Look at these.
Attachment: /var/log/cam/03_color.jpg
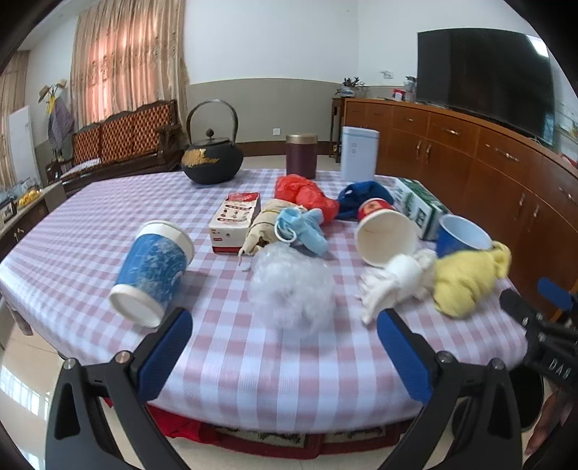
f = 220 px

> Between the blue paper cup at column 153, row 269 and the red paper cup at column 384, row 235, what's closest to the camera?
The blue paper cup.
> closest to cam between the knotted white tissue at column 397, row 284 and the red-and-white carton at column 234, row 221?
The knotted white tissue.
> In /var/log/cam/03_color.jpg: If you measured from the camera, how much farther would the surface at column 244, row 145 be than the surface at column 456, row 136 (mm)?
1624 mm.
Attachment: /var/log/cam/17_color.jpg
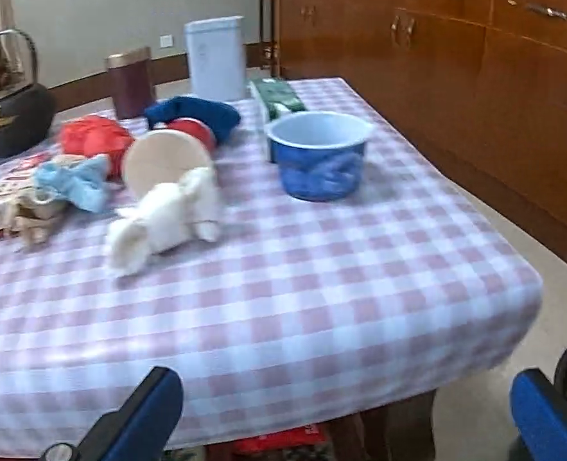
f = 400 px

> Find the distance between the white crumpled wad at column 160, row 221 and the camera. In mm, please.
253 mm.
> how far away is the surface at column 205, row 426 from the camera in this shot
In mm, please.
219 mm.
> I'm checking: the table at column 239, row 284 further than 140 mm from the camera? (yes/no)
Yes.
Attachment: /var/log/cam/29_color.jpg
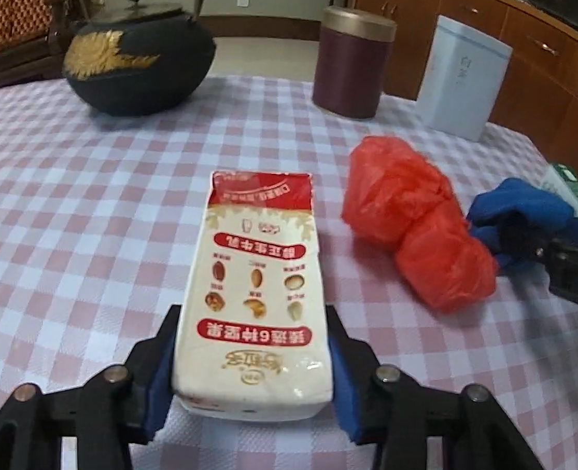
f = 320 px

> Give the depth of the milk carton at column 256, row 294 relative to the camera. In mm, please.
111 mm.
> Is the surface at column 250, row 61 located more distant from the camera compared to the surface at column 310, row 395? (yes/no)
Yes.
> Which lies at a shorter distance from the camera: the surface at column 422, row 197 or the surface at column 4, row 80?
The surface at column 422, row 197.
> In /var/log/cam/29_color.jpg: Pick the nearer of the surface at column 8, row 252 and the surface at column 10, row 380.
The surface at column 10, row 380.
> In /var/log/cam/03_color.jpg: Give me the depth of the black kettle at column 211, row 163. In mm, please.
416 mm.
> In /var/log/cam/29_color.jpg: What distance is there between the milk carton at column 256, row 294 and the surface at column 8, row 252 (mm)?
158 mm.
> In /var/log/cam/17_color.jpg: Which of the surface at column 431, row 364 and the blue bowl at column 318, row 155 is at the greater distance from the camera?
The blue bowl at column 318, row 155.
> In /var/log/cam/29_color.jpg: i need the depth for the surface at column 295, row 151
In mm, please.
238 mm.
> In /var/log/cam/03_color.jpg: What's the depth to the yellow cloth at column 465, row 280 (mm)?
156 mm.
